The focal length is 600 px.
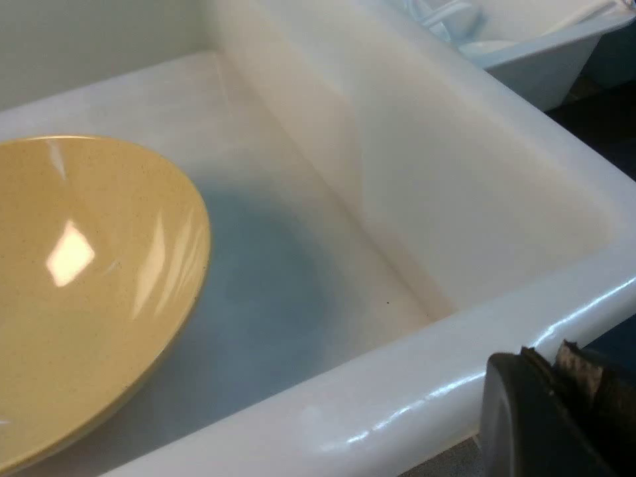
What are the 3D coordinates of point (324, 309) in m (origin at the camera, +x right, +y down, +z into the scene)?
(0.004, 0.044, 0.368)

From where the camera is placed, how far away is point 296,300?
0.37 metres

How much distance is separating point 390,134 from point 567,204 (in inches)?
5.07

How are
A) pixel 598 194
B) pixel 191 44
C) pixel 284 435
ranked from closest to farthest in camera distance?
1. pixel 284 435
2. pixel 598 194
3. pixel 191 44

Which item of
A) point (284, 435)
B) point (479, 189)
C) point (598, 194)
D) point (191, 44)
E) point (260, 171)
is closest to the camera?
point (284, 435)

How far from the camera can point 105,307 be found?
365mm

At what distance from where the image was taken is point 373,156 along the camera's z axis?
36.3cm

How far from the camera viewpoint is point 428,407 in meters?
0.17

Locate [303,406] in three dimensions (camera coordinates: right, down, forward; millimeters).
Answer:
(-4, 47, 166)

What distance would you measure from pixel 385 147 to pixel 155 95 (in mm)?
284

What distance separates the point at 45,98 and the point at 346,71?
333 mm

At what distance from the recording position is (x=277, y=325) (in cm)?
36.2

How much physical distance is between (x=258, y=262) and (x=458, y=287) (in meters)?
0.14

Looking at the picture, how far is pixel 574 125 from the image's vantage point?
47.8 cm

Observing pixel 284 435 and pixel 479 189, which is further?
pixel 479 189

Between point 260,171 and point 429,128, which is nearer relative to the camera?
point 429,128

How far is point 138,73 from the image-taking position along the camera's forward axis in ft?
1.88

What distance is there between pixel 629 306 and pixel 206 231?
7.61 inches

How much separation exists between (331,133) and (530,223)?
19.0 cm

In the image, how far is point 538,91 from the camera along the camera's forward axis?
456 millimetres

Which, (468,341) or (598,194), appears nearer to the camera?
(468,341)

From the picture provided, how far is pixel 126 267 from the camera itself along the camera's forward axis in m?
0.36

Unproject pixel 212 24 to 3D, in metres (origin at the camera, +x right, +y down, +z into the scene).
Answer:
(-0.100, -0.202, 0.568)
